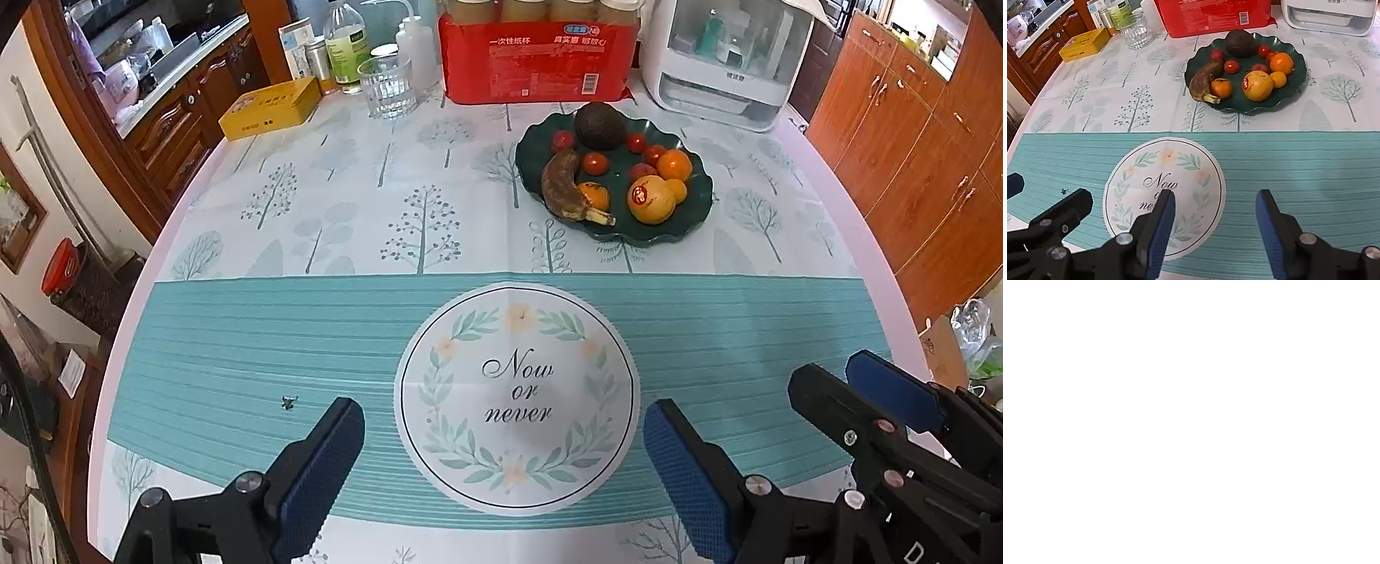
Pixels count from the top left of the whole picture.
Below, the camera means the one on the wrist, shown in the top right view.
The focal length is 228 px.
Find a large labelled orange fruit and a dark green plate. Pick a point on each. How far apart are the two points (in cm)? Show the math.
Large labelled orange fruit: at (1258, 85), depth ≈ 36.2 cm
Dark green plate: at (1284, 94), depth ≈ 38.0 cm
Difference in the image plane ≈ 5.0 cm
Depth difference = 38.0 - 36.2 = 1.8 cm
Total distance = sqrt(difference in the image plane^2 + depth difference^2) = sqrt(5.0^2 + 1.8^2) = 5.3 cm
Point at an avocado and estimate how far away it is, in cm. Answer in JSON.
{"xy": [1241, 43], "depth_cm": 44.6}
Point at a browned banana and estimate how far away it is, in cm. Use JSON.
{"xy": [1203, 84], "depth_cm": 37.8}
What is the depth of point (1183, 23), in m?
0.543
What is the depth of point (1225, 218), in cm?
29.9
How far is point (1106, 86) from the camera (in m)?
0.524
